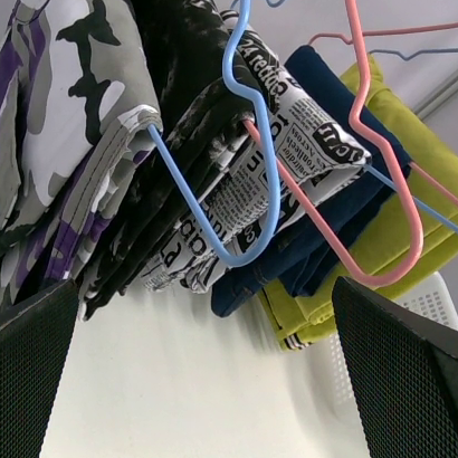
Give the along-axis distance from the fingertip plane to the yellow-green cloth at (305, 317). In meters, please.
0.176 meters.
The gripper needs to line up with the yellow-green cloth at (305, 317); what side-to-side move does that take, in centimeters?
12.0 centimeters right.
